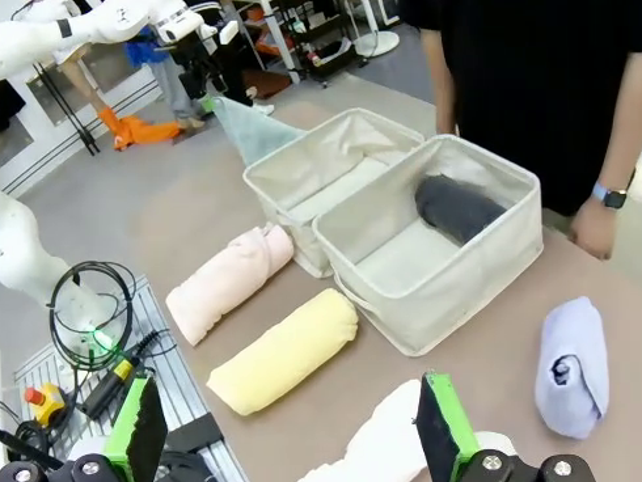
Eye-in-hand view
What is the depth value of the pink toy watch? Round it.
Not in view.
Where along the depth axis is the spot at pixel (91, 347), counting from the camera? Round it.
Around 1.0 m.
Find the watch. Give the pixel, then the depth in m.
(603, 197), 0.7 m
What's the straight distance from the spot at pixel (350, 16) over to the spot at pixel (194, 140)? Round it.
Around 1.5 m.
